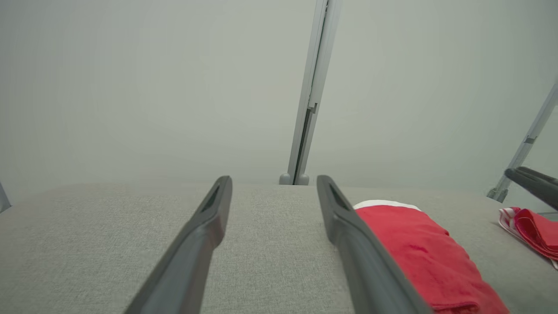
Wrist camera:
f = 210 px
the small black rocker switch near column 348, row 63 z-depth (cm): small black rocker switch not found
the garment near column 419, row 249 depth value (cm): 23.7
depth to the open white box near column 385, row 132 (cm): no open white box in view
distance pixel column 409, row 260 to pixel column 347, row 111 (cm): 59.0
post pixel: column 307, row 108
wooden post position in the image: not visible
